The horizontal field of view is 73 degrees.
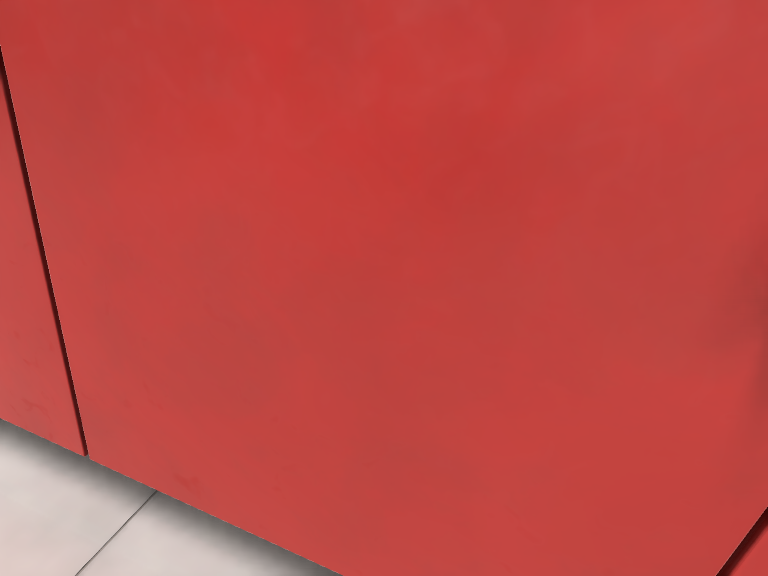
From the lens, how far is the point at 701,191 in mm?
265

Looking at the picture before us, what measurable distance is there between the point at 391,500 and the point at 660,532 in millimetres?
206

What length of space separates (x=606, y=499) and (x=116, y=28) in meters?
0.465

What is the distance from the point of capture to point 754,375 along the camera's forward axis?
29.5cm

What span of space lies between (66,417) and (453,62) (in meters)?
0.562

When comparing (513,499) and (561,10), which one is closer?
(561,10)

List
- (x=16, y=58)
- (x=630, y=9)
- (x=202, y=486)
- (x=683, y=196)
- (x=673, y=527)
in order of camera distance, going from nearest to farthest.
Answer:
(x=630, y=9) → (x=683, y=196) → (x=673, y=527) → (x=16, y=58) → (x=202, y=486)

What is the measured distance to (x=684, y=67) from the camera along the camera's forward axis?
0.245 metres

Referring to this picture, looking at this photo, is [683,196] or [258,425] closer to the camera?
[683,196]

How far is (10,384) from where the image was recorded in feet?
1.950

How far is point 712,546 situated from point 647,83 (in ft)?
1.011

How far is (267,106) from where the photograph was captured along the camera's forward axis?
0.331 metres

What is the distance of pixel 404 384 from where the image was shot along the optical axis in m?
0.388

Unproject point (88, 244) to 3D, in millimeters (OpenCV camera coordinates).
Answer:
(-254, -37, 446)

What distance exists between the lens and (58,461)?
718 mm

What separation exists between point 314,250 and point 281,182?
0.051 meters

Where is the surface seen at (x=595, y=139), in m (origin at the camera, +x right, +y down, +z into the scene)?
(0.111, -0.078, 0.272)

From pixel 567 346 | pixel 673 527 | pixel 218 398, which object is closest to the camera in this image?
pixel 567 346

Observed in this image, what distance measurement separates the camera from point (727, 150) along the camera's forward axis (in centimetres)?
25.3

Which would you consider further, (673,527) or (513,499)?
(513,499)

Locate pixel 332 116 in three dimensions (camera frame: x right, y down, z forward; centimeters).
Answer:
(-3.2, -10.5, 31.8)

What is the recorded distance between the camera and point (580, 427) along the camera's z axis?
350 millimetres

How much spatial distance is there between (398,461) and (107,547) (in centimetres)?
43.1
